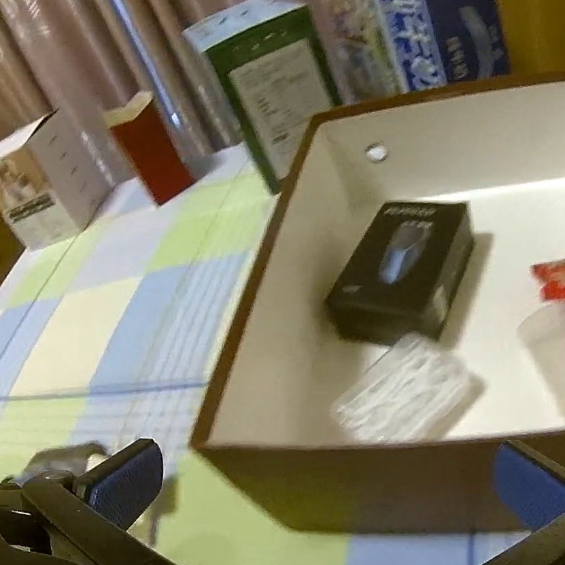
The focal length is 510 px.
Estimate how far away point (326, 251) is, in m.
0.429
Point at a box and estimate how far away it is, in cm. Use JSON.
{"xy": [415, 19], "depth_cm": 45.1}
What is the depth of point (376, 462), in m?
0.212
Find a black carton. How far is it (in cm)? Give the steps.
Position in the image: (399, 279)
Endpoints: (354, 251), (457, 289)
Apparent span = √((457 − 354)² + (289 − 251)²) = 110 px
Real span ≈ 8.6 cm
Depth = focal length × real span ÷ apparent span = 510 × 8.6 ÷ 110 = 39.9 cm
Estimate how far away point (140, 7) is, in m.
1.238
